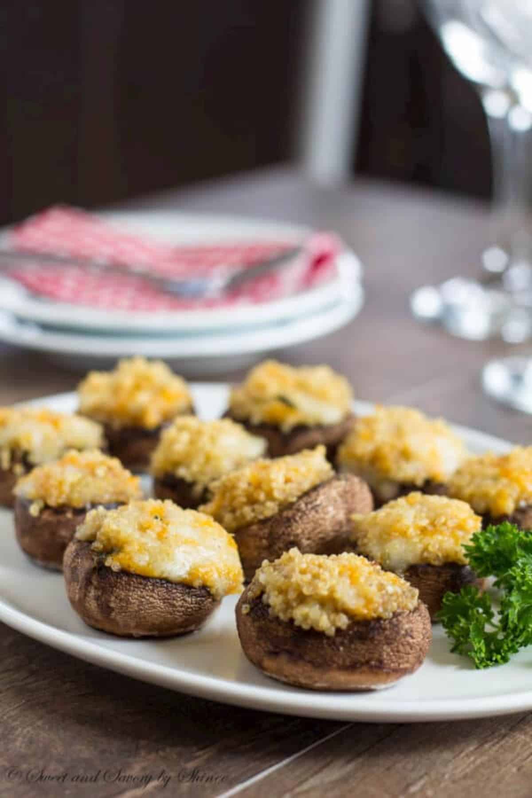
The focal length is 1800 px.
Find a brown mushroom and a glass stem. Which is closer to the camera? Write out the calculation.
Brown mushroom: pixel (337, 651), depth ≈ 41.8 cm
Glass stem: pixel (500, 177), depth ≈ 85.4 cm
Compare the depths: 41.8 < 85.4
Closer: brown mushroom
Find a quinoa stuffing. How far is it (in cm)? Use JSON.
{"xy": [329, 590], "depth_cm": 42.3}
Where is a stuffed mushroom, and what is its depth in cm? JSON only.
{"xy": [332, 623], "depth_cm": 42.0}
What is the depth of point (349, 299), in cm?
72.8
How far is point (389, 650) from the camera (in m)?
0.420
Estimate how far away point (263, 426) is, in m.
0.571
